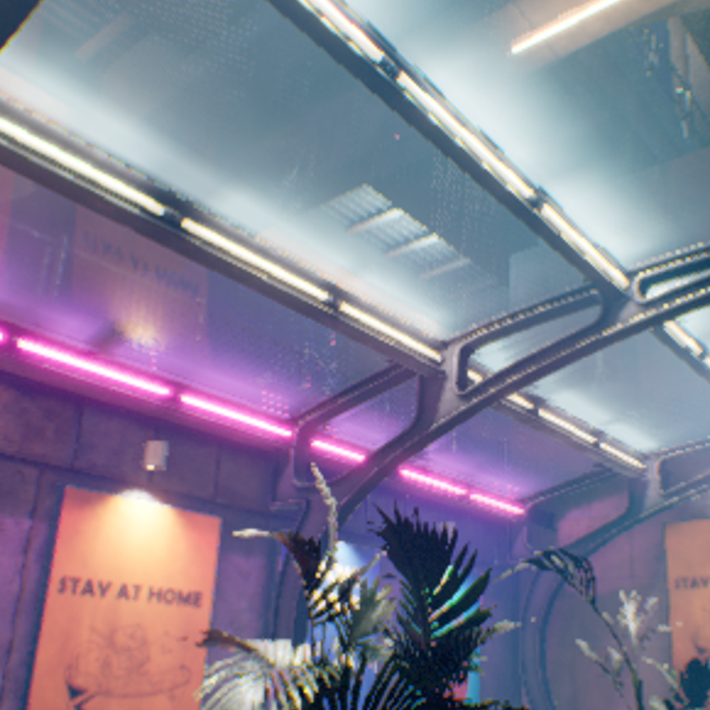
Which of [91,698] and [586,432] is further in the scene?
[586,432]

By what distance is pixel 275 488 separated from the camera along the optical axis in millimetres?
12903

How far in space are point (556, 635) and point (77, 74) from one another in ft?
55.2

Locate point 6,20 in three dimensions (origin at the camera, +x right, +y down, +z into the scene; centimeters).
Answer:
(-217, -207, 542)

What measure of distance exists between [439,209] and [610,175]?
16.9 feet

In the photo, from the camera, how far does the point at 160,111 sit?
1694cm

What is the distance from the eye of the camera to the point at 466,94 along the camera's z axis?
48.3 feet

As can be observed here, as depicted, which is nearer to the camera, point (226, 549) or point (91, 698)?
point (91, 698)

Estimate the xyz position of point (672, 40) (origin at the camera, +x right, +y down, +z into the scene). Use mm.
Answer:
(11247, -10903, 27678)

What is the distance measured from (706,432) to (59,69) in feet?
53.7

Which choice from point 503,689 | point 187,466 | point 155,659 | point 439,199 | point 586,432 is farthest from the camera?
point 439,199

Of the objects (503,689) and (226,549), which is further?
(503,689)

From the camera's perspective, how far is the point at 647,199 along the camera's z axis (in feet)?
66.0

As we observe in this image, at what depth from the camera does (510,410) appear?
1247 cm

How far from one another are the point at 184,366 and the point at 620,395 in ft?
35.8

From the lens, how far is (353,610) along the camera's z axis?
6213mm

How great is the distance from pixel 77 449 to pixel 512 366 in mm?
6189

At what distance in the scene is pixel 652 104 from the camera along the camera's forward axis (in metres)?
21.1

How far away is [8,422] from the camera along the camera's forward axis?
10.7m

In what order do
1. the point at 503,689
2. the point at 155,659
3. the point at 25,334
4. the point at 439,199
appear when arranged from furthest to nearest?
the point at 439,199, the point at 503,689, the point at 155,659, the point at 25,334

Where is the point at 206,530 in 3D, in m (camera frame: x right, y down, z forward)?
(-2.28, 2.82, 12.41)

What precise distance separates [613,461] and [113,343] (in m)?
9.38

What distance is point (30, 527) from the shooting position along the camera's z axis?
1062cm
